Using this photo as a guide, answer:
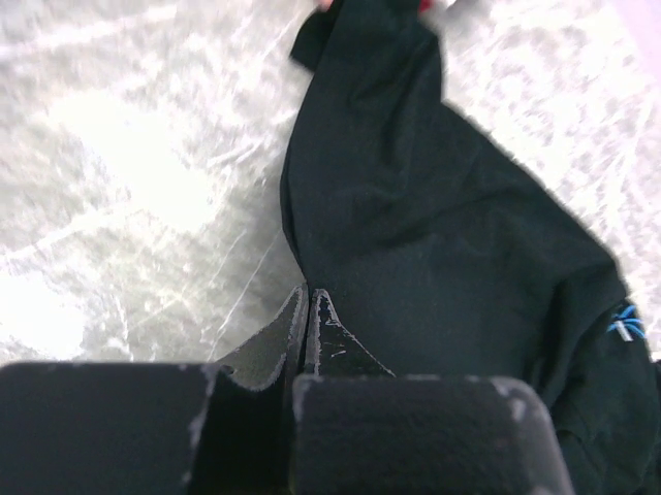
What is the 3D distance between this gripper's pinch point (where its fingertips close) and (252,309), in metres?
0.147

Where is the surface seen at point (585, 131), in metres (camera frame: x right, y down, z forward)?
(0.282, -0.131, 0.440)

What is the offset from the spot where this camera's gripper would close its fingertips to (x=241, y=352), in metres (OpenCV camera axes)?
(-0.013, 0.004, -0.062)

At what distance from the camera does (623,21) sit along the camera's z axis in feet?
1.530

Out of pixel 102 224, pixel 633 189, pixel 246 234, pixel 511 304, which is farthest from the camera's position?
pixel 633 189

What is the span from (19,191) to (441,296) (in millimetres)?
291

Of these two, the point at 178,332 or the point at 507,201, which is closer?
the point at 178,332

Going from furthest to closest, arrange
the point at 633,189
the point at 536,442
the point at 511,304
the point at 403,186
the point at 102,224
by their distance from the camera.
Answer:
the point at 633,189, the point at 511,304, the point at 403,186, the point at 102,224, the point at 536,442

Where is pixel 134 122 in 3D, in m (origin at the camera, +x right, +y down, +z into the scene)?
(-0.123, -0.081, 0.255)

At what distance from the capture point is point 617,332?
0.386 metres

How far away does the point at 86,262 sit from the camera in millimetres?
243

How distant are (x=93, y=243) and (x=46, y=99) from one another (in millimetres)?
88

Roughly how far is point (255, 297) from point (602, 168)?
1.366 ft

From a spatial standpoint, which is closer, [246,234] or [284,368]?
[284,368]

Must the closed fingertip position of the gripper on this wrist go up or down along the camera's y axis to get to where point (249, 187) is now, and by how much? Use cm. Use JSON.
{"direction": "up", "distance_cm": 6.2}

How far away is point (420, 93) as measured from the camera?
12.27 inches

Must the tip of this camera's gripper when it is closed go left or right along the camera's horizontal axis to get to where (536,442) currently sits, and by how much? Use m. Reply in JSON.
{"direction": "right", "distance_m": 0.021}

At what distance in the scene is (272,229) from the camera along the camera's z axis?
0.957 ft

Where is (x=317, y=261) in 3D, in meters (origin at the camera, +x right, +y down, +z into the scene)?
(-0.008, 0.008, 0.276)

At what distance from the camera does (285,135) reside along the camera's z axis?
0.296m

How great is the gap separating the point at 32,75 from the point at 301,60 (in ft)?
0.561

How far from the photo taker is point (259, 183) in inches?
11.35

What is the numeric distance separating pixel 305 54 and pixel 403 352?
0.233 metres

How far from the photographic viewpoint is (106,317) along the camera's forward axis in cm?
24.8

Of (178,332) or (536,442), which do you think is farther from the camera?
(178,332)

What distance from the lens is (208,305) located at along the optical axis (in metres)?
0.273

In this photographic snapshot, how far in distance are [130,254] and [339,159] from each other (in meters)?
0.153
